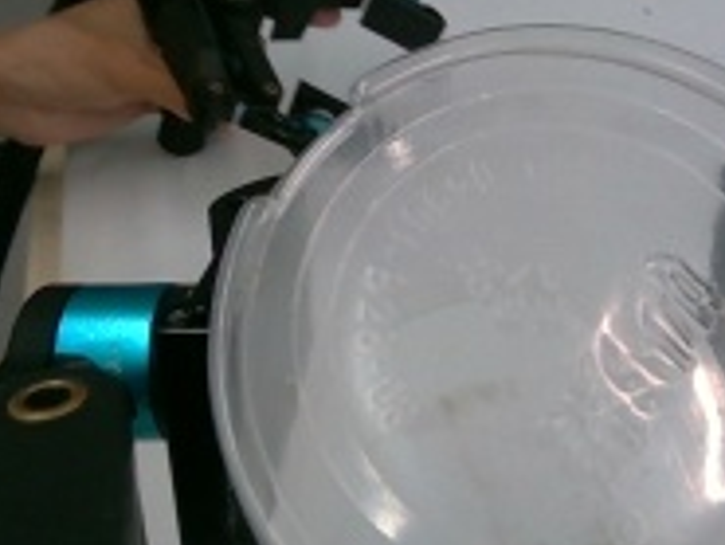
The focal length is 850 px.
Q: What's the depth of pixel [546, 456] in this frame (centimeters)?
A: Somewhere near 8.2 cm.
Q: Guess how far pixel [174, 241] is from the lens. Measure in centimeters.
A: That's 40.1 cm.
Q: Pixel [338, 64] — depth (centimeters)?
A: 50.3 cm from the camera.
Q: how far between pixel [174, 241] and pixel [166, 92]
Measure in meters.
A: 0.071 m or so.
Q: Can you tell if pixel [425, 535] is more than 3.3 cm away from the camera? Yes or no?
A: yes
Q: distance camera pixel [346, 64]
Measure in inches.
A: The camera is 19.8 in from pixel [346, 64].
